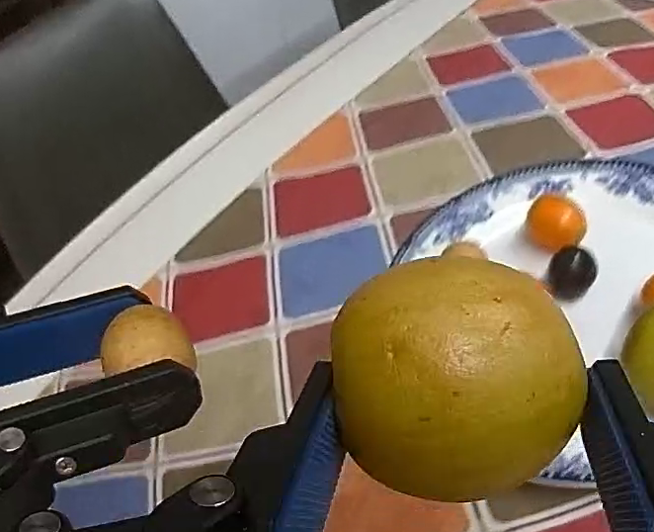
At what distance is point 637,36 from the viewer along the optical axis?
1.613ft

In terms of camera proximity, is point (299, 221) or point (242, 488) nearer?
point (242, 488)

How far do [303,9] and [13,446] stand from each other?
4.141 feet

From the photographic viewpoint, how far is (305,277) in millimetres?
378

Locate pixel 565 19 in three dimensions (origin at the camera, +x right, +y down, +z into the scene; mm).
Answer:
(237, -253, 552)

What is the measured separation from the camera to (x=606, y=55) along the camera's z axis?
1.567 ft

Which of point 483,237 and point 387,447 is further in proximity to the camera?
point 483,237

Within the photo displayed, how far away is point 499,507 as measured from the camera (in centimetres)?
23.7

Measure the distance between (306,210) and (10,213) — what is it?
22.18 inches

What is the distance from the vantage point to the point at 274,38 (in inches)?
47.40

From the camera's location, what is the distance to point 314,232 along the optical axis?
1.330ft

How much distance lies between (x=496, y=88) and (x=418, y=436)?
442 mm

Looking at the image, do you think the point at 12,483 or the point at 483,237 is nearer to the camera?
the point at 12,483

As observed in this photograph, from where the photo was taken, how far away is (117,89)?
0.834 m

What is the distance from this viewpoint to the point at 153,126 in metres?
0.867

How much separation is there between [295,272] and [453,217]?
0.342ft

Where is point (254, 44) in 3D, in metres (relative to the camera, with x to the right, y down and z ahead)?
(-0.160, -0.438, 1.174)
